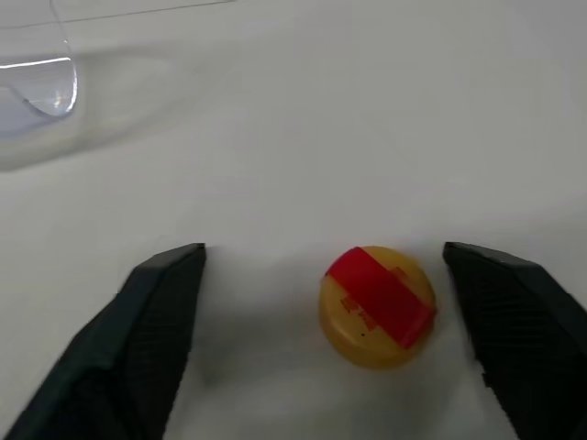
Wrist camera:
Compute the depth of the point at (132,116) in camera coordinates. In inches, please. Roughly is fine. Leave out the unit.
5
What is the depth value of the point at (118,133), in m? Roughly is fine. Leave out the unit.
0.13
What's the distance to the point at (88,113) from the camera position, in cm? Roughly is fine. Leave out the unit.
13
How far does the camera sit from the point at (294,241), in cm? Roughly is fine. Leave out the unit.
10
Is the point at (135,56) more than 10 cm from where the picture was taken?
Yes
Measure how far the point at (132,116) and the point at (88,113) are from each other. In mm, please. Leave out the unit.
16
